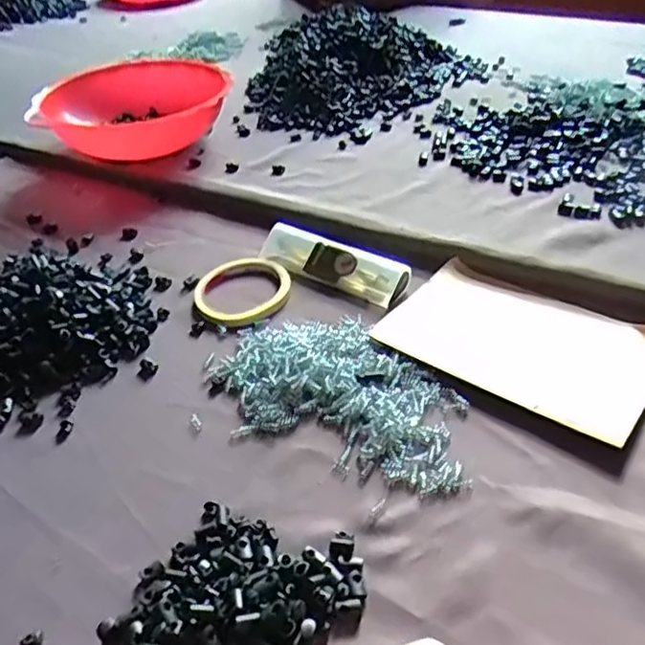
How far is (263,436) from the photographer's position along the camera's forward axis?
1.512ft

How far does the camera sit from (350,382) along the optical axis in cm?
48.3

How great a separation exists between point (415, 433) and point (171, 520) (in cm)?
17.7

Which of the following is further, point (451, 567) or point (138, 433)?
point (138, 433)

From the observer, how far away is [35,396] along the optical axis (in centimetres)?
49.8

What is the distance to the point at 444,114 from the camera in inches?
35.17

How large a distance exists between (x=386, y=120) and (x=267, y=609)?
729 mm

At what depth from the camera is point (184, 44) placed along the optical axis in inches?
48.79

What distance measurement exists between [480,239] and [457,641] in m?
0.392

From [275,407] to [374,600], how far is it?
16.1 cm

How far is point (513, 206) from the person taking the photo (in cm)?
67.5

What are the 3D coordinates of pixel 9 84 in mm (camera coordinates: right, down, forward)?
(-595, -452, 1183)

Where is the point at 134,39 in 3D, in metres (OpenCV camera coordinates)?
(-0.410, -0.617, 1.359)

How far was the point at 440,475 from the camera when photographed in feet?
1.380

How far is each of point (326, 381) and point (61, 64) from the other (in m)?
1.090

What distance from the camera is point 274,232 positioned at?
65.3 centimetres

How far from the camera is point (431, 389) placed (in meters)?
0.482

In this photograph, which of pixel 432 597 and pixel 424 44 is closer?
pixel 432 597

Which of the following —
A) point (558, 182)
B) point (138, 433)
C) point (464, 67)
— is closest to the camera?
point (138, 433)

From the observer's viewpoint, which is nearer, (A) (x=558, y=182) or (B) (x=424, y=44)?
(A) (x=558, y=182)

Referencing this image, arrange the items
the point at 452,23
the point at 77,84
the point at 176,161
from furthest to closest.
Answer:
the point at 452,23 > the point at 77,84 > the point at 176,161

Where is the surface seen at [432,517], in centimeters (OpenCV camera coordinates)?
(7.0, 12.5, 39.9)

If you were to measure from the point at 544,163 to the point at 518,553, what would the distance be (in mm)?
513
